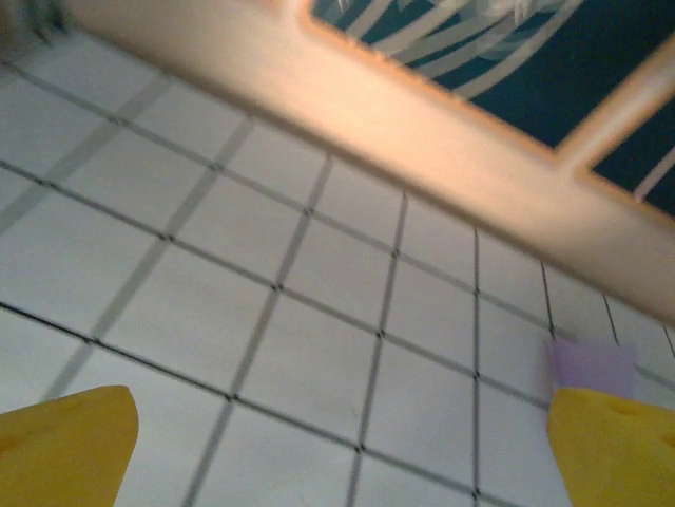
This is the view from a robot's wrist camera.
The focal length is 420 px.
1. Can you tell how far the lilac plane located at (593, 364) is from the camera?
about 457 millimetres
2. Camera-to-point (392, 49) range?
about 428 millimetres
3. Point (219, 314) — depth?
about 322 millimetres
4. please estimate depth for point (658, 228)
about 498 millimetres
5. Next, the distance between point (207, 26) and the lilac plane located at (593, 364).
about 563 millimetres
